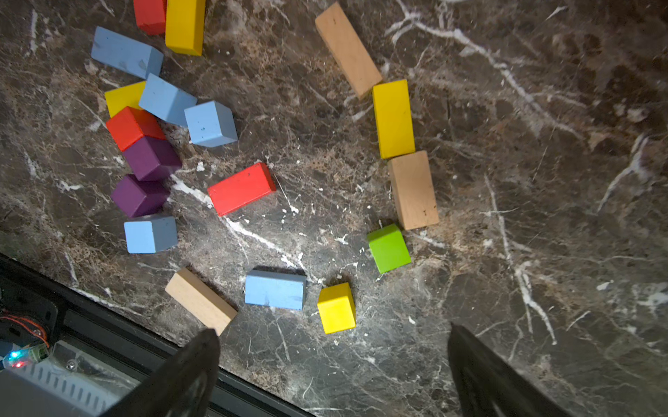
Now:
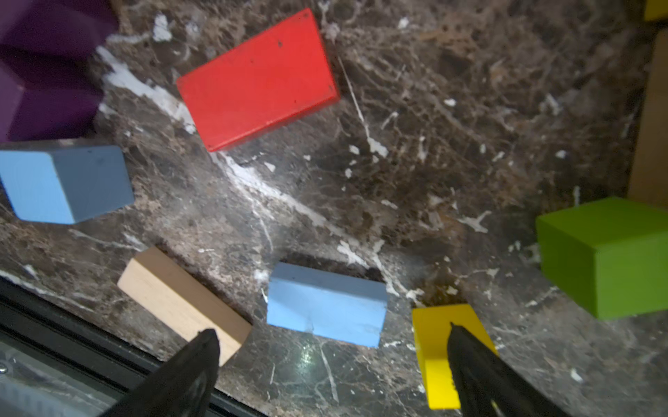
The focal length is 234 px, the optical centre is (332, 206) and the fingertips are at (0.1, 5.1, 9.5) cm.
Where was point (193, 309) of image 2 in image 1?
[206, 300]
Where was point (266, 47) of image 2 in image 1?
[244, 175]
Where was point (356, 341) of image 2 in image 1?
[292, 309]
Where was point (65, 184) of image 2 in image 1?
[154, 235]
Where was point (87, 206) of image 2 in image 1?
[160, 245]
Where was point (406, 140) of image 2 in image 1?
[306, 205]
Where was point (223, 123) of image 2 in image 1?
[226, 203]
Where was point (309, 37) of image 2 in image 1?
[259, 171]
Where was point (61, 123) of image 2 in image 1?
[152, 208]
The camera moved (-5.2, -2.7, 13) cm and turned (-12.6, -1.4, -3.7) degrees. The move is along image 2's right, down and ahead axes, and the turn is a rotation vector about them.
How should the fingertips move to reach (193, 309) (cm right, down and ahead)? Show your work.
Match in image 1: (206, 300)
Lens distortion: small
Corrected for the turn = (206, 300) rotated by (12.6, 1.4, 3.7) degrees = (216, 236)
Shift in y = 236 − 309 = -73 px
Pixels from centre = 236 − 206 = 30 px
Depth = (focal length × move down − pixels from centre × move ahead) / shift = (234 × (-2.7) − 30 × 13) / (-73) = (-631.8 − 390) / (-73) = -1021.8 / (-73) = 14.0 cm
Right of the camera ≈ -8.3 cm
Down from the camera ≈ 5.8 cm
From the fingertips = (right, down, depth) − fingertips = (-8.3, 5.8, 14.0) − (0.1, 5.1, 9.5) = (-8.4, 0.7, 4.5) cm
Between the fingers? no
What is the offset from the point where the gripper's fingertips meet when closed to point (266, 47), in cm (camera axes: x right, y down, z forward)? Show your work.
Match in image 1: (244, 175)
Lens distortion: small
Corrected for the turn = (244, 175) rotated by (12.6, 1.4, 3.7) degrees = (250, 115)
Shift in y = 115 − 47 = 68 px
Pixels from centre = 115 − 206 = -91 px
Depth = (focal length × move down − pixels from centre × move ahead) / shift = (234 × (-2.7) − (-91) × 13) / 68 = (-631.8 − (-1183)) / 68 = 551.2 / 68 = 8.1 cm
Right of the camera ≈ -2.3 cm
Down from the camera ≈ -5.1 cm
From the fingertips = (right, down, depth) − fingertips = (-2.3, -5.1, 8.1) − (0.1, 5.1, 9.5) = (-2.4, -10.2, -1.4) cm
Between the fingers? no
